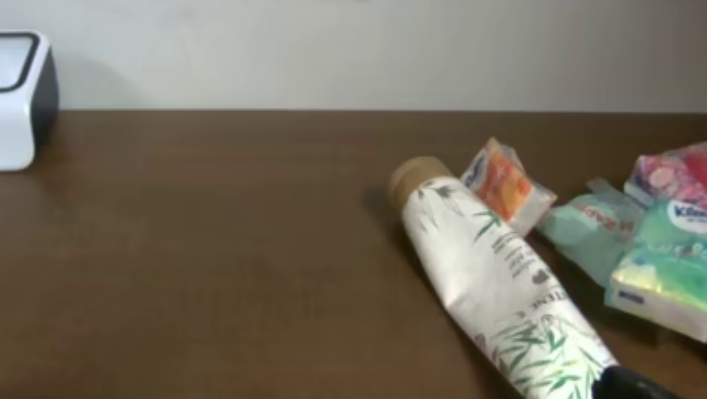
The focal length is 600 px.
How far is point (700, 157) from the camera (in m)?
0.409
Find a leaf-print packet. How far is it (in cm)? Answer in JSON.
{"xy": [511, 307], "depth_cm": 32.1}
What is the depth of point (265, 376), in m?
0.318
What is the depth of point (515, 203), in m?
0.394
